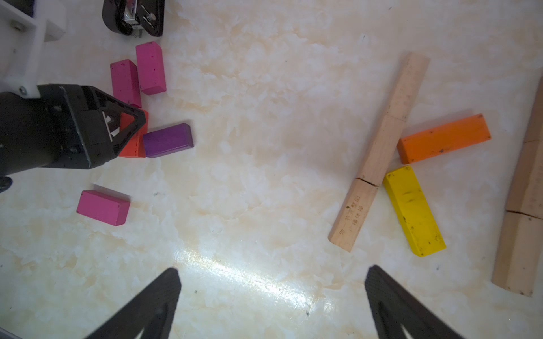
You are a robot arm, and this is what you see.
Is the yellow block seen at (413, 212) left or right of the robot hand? right
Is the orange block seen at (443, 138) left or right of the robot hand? right
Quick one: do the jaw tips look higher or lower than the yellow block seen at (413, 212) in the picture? lower
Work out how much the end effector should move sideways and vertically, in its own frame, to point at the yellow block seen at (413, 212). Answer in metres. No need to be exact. right by 0.16 metres, down by 0.04 metres
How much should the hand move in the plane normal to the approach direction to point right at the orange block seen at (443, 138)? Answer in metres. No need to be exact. right by 0.19 metres, up by 0.02 metres
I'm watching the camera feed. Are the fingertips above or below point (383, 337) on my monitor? above
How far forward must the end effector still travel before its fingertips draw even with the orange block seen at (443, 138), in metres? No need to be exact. 0.14 metres
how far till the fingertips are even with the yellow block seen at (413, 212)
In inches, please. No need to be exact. 4 inches
